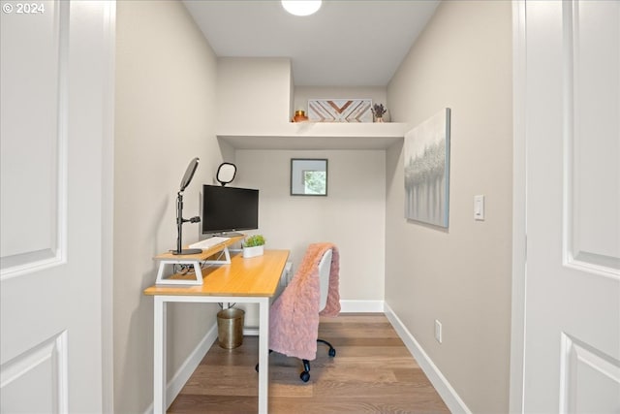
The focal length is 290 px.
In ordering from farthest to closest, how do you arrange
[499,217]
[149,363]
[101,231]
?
[149,363] → [499,217] → [101,231]

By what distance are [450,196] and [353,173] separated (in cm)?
153

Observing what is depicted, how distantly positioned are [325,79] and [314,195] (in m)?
1.20

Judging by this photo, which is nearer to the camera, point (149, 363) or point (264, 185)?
point (149, 363)

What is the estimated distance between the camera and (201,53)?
2152 mm

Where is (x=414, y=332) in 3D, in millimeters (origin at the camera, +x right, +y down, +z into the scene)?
(829, 995, 2281)

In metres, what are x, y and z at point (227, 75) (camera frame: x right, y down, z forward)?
(-0.73, -1.16, 2.52)

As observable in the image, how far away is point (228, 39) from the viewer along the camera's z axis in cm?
224

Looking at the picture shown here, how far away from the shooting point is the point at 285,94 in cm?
249

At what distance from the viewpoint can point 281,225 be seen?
123 inches

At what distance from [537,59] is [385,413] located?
6.05ft

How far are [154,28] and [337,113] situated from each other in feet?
6.43

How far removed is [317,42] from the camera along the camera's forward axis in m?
2.28

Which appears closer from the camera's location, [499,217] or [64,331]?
[64,331]

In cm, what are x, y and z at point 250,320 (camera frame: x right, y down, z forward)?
(-59, 111, 282)

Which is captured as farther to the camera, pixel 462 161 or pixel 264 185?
pixel 264 185

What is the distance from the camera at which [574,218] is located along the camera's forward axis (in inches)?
28.2

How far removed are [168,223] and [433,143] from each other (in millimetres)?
1751

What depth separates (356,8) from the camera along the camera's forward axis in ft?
6.20

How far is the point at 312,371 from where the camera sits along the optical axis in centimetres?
206

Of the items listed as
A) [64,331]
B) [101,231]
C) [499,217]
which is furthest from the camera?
[499,217]

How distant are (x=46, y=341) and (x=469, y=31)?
6.78 feet

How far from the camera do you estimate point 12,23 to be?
574 millimetres
